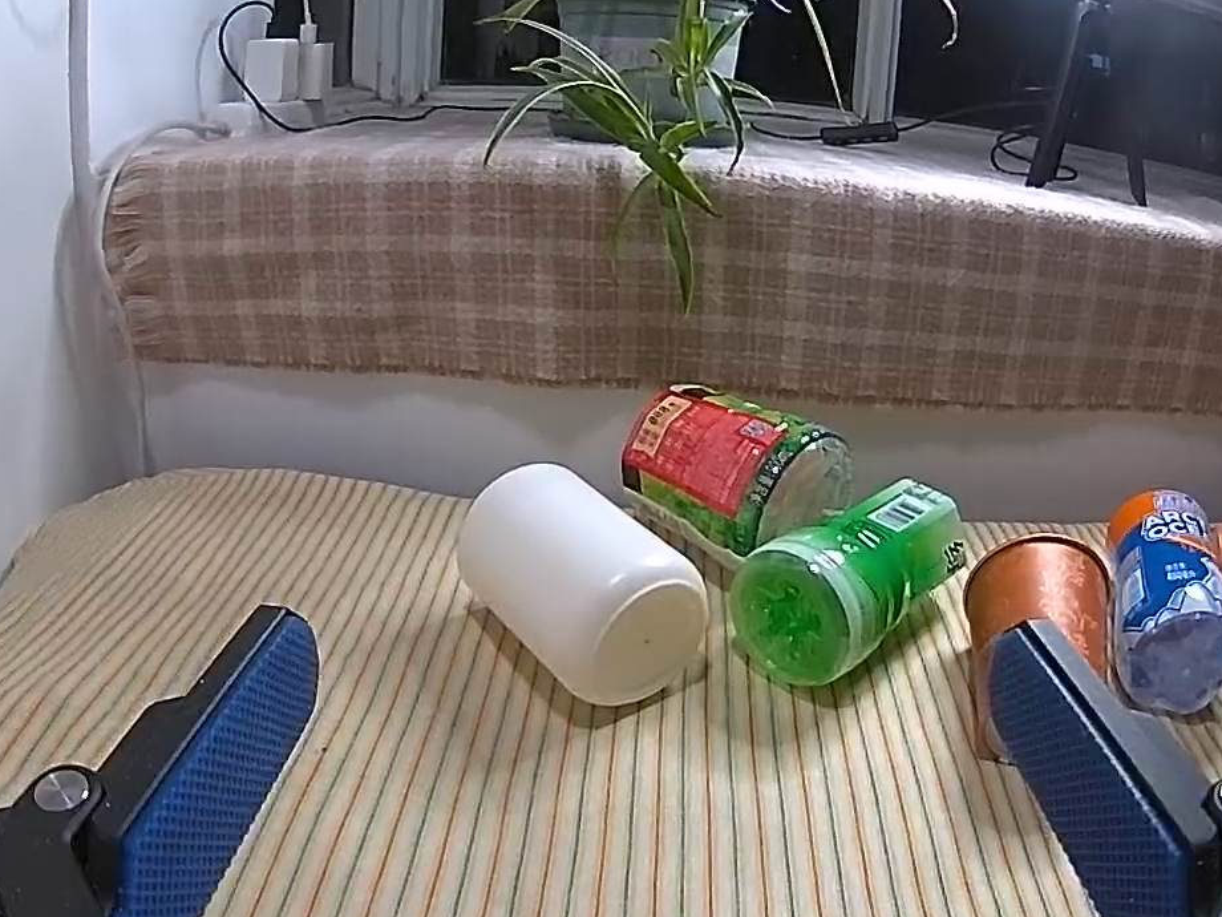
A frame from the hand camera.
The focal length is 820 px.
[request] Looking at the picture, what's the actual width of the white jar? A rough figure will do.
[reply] 0.07 m
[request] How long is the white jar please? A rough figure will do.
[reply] 0.11 m
